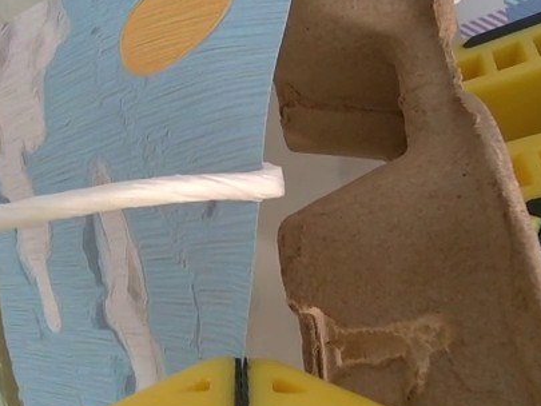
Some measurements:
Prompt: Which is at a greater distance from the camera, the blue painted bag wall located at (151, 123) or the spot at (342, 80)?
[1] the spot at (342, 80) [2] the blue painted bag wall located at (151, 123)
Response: [1]

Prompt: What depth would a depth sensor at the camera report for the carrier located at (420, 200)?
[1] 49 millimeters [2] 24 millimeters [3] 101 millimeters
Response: [3]

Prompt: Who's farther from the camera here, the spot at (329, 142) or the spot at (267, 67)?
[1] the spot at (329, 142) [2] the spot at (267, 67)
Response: [1]

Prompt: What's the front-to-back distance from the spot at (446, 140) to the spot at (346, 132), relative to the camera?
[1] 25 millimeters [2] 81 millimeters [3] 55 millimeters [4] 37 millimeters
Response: [3]

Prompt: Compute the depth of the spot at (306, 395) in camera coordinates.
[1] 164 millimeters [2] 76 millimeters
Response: [2]

